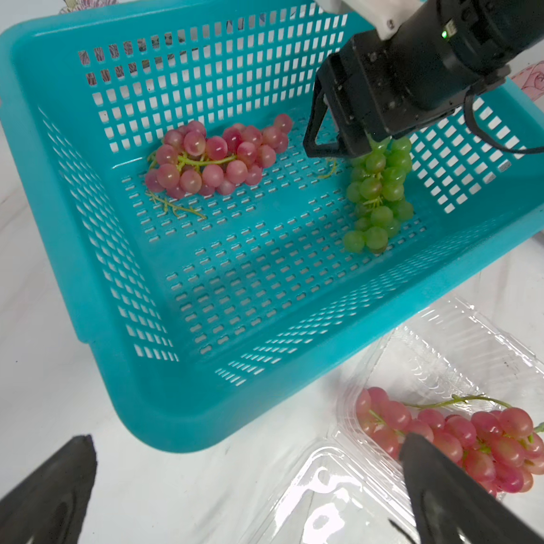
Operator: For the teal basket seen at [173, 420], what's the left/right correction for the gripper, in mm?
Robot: The left/right displacement of the teal basket seen at [173, 420] relative to the tool tip is 32 mm left.
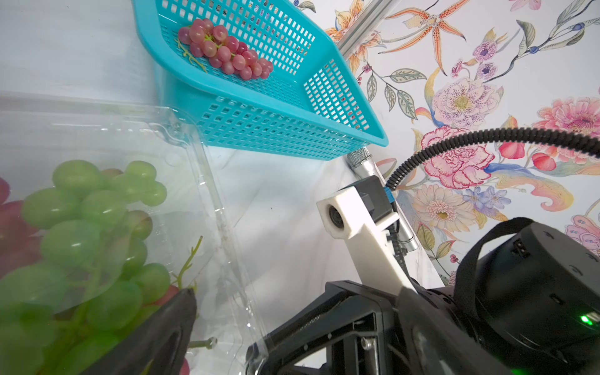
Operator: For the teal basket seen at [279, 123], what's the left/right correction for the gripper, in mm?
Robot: The left/right displacement of the teal basket seen at [279, 123] relative to the tool tip is 19 mm left.
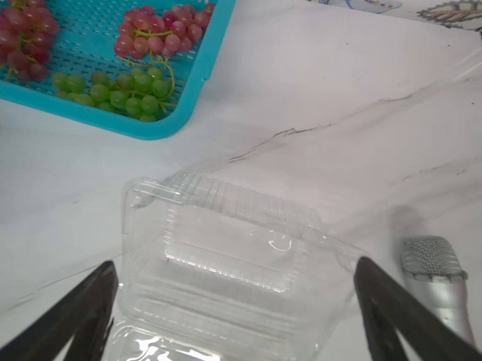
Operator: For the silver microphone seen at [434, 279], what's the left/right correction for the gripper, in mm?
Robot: The left/right displacement of the silver microphone seen at [434, 279] relative to the tool tip is 192 mm right.
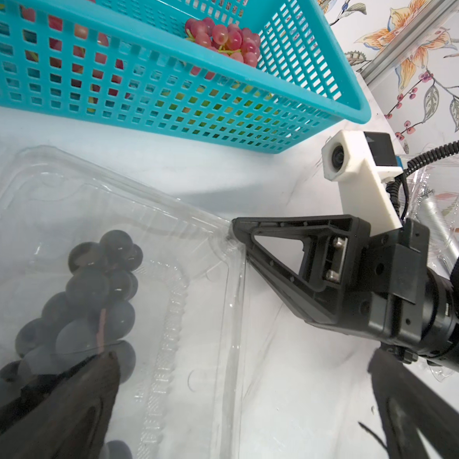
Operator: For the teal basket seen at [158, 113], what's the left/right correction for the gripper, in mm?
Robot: The left/right displacement of the teal basket seen at [158, 113] relative to the tool tip is 68 mm left.
